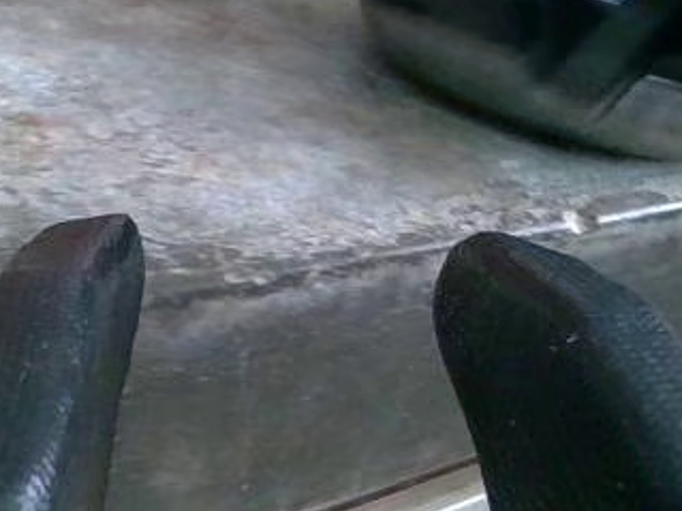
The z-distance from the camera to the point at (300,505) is 0.22 m.
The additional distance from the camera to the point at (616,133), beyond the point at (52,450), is 0.19 m.
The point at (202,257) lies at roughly 0.16 m from the camera.
